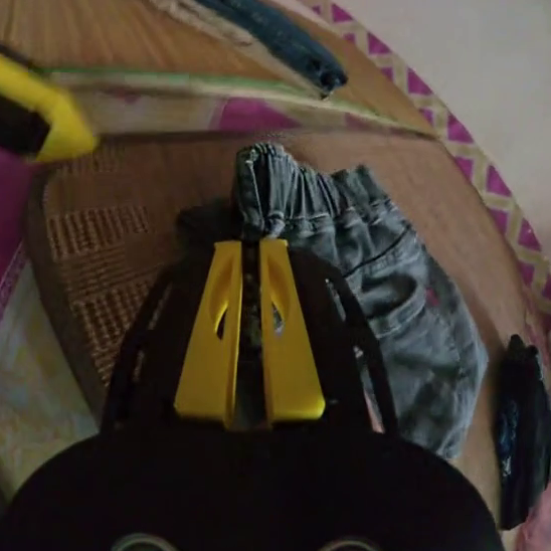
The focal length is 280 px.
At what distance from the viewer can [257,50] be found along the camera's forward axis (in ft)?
1.52

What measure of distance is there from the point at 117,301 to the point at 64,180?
0.12 meters

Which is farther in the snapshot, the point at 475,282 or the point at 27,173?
the point at 475,282

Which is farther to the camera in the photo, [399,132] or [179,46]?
[399,132]

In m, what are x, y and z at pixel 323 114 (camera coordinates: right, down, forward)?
(0.109, -0.349, 0.558)

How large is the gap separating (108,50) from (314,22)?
1.72m

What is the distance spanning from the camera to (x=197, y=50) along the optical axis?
0.38 metres

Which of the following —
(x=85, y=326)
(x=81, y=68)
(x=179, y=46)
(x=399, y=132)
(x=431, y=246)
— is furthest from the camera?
(x=399, y=132)

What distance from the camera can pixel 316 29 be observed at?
118.1 centimetres

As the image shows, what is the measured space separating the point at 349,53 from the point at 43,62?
62.71 inches

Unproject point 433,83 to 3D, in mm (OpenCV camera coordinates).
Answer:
(1098, -1248, 1484)

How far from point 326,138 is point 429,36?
72.55 inches

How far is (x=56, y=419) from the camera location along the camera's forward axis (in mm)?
145

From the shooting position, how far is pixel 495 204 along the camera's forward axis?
1.52m

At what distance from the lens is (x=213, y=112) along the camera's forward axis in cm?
34.7

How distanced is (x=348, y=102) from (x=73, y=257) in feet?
2.67

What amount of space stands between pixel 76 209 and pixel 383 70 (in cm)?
223.1

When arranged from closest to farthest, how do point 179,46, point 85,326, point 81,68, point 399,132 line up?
point 85,326
point 81,68
point 179,46
point 399,132

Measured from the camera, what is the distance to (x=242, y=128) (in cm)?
37.0

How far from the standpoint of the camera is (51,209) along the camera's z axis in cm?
18.4

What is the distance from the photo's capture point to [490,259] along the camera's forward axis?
3.069 ft

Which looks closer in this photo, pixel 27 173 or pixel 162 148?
pixel 27 173

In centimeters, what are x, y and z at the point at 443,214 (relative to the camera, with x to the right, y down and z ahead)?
(51.6, -17.3, 77.5)
